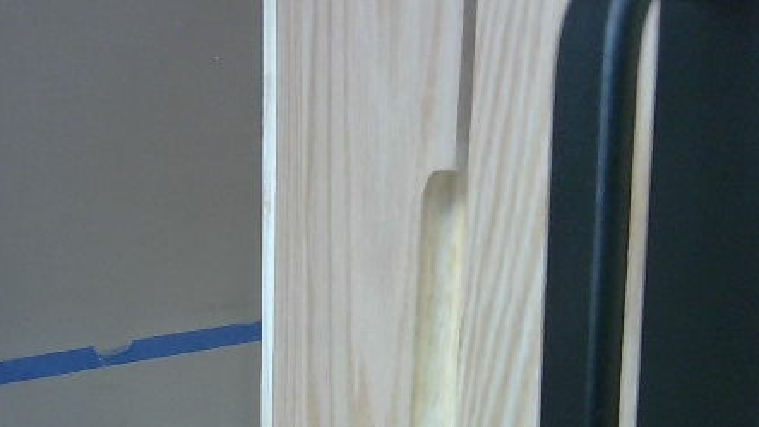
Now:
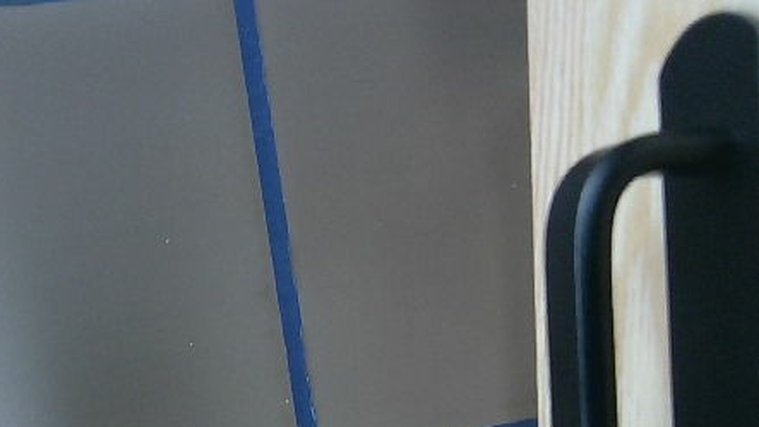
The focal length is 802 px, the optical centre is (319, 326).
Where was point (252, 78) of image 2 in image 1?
out of view
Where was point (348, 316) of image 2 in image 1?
[6, 195]
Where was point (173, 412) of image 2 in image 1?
out of view
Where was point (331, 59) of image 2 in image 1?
out of view
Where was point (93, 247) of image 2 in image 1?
out of view
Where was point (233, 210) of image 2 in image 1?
out of view
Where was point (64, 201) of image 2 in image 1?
out of view
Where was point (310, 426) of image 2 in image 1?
out of view
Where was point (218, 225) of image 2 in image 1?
out of view
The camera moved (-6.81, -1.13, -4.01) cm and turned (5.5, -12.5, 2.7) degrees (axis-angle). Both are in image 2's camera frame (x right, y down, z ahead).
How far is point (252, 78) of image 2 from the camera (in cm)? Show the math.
In image 1: out of view, so can't triangulate
Depth by eye ≈ 36.7 cm
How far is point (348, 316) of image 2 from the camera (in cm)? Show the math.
In image 1: (6, 195)
Lens distortion: small
Corrected for the turn = (6, 195) rotated by (-5.5, 12.5, -2.7) degrees = (193, 288)
Shift in x = 193 - 348 = -155 px
Pixels from centre = 193 - 319 = -126 px
Depth = (focal length × move right - pixels from centre × move ahead) / shift = (802 × (-6.81) - (-126) × (-4.01)) / (-155) = (-5461.62 - 505.26) / (-155) = -5966.88 / (-155) = 38.5 cm
